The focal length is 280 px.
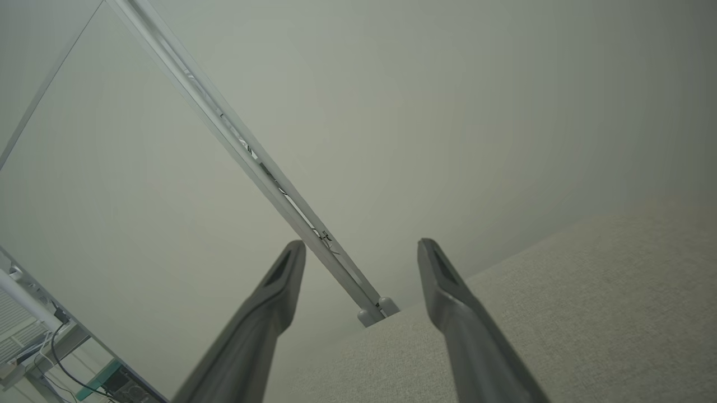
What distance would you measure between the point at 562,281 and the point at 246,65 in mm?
711

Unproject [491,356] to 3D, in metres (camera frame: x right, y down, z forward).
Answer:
(0.030, 0.035, 0.061)

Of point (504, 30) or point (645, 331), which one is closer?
point (645, 331)

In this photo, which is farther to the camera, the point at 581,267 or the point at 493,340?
the point at 581,267

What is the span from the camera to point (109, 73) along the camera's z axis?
66.0 cm

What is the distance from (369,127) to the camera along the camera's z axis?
2.087 ft

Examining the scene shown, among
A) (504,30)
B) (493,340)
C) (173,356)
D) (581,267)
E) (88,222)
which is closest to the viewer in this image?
(493,340)

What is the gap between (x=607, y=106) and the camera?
55.0 cm

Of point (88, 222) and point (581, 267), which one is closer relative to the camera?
point (581, 267)

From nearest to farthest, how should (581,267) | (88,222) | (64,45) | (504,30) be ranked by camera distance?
1. (581,267)
2. (504,30)
3. (64,45)
4. (88,222)

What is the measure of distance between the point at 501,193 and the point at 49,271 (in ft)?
4.747

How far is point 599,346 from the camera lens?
0.761 ft

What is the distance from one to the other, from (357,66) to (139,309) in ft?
3.390

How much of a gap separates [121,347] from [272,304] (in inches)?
52.96

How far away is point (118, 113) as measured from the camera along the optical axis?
0.690 meters

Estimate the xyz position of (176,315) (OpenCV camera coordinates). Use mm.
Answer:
(-592, 378, 893)

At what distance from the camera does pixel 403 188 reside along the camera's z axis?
26.35 inches

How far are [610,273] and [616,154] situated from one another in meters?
0.447

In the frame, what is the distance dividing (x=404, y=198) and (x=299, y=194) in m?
0.266

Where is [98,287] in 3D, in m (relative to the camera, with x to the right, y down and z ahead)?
(-0.869, 0.294, 0.898)

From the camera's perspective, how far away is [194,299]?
2.819ft

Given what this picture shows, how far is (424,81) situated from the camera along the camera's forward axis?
1.932ft

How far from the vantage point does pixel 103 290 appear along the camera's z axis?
2.948ft
